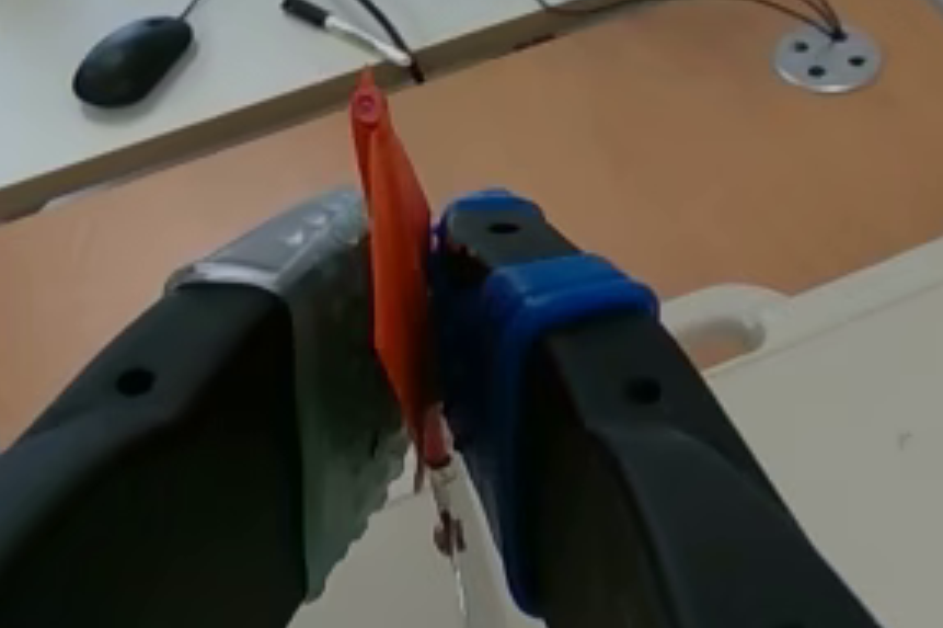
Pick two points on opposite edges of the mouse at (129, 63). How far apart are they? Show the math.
Real span ≈ 9.2 cm
Endpoints: (89, 104), (173, 20)
Span in the image = sqrt((173 - 89)^2 + (104 - 20)^2) = 119 px
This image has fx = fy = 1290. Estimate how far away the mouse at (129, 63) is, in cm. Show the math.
Depth = focal length * real span / span in the image = 1290 * 9.2 / 119 = 99.7 cm
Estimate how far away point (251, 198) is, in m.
0.87
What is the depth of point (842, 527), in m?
0.42
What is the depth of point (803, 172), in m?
0.84
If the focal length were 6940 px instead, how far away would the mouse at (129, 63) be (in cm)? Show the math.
Depth = focal length * real span / span in the image = 6940 * 9.2 / 119 = 536.5 cm
